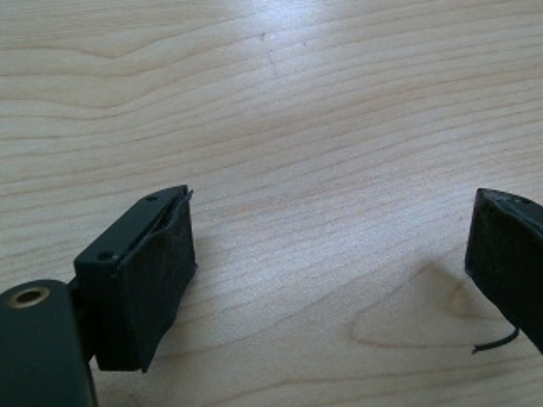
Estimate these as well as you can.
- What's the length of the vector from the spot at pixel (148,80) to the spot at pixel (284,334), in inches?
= 4.0
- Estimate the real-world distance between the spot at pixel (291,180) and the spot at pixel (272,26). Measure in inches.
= 2.9
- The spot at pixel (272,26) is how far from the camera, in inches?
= 6.0
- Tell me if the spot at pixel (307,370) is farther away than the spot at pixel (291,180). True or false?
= False.
